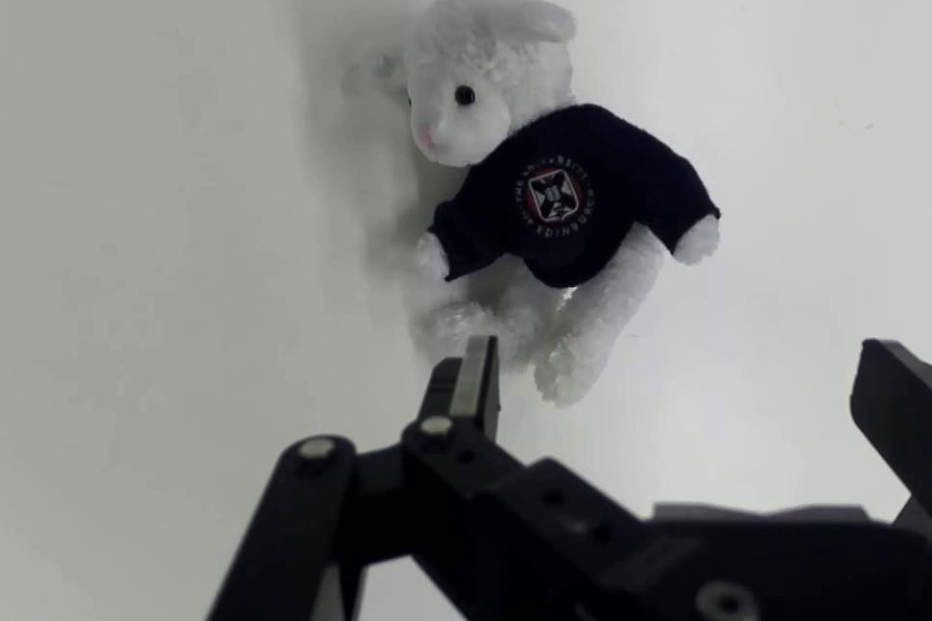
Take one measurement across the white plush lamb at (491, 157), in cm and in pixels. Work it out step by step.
Physical span: about 23.7 cm
Edge pixels: (403, 46), (624, 325)
Apparent span = sqrt((624 - 403)^2 + (325 - 46)^2) = 356 px
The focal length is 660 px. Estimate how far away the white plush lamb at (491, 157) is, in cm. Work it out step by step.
Distance from the camera = focal length * physical span / apparent span = 660 * 23.7 / 356 = 43.9 cm
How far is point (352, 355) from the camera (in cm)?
50.5
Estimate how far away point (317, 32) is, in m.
0.45
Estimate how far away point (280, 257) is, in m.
0.47
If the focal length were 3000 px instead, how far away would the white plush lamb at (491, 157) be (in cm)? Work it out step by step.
Distance from the camera = focal length * physical span / apparent span = 3000 * 23.7 / 356 = 199.7 cm
